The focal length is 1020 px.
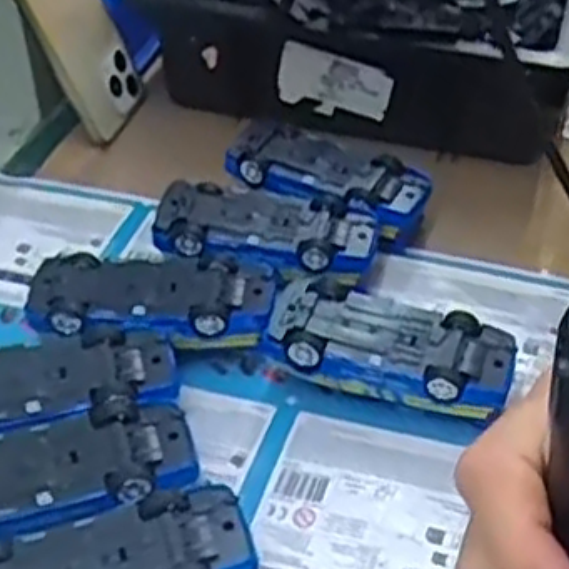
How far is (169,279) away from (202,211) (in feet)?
0.205

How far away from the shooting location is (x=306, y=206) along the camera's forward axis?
2.065ft

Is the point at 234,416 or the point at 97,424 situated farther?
the point at 234,416

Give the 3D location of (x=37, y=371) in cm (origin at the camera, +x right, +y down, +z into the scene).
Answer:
(-12.2, 4.3, 52.5)

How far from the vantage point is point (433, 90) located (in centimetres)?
70.3

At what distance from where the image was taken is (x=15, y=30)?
743mm

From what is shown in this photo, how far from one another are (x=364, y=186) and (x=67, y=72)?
0.765 ft

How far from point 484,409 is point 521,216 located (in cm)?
25.9

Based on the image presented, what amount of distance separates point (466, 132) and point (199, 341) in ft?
0.901

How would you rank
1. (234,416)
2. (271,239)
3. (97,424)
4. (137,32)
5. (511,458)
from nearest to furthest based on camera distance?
(511,458) → (97,424) → (234,416) → (271,239) → (137,32)

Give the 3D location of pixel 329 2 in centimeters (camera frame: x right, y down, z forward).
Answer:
(3.2, -19.8, 72.1)

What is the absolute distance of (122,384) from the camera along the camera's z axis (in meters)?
0.519

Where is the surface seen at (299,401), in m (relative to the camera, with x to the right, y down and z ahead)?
(0.008, 0.063, 0.554)

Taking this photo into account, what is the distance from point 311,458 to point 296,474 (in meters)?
0.013

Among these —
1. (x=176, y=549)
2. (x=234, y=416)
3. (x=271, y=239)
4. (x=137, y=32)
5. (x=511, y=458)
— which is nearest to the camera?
(x=511, y=458)

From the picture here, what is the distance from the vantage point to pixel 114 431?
49.6 centimetres

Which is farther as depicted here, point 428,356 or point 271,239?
point 271,239

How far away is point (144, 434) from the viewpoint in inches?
19.48

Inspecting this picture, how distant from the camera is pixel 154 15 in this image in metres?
0.759

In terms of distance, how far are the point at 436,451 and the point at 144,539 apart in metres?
0.165

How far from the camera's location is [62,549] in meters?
0.447

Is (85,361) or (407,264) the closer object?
(85,361)

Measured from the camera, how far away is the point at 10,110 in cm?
78.0
